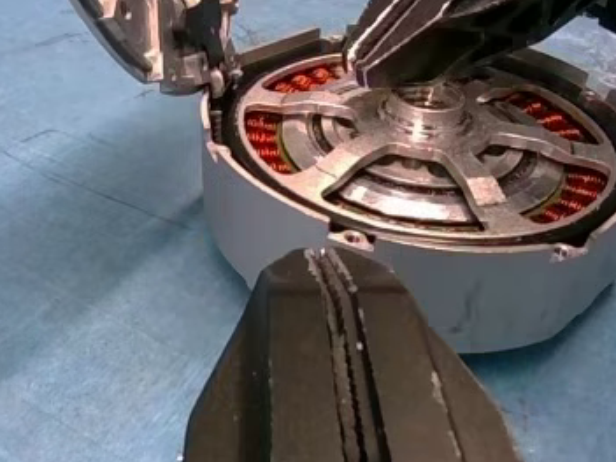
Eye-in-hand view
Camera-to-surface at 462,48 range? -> Roughly 5.5 inches
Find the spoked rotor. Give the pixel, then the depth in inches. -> 427,151, 5.3 inches
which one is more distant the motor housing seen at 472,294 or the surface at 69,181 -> The surface at 69,181
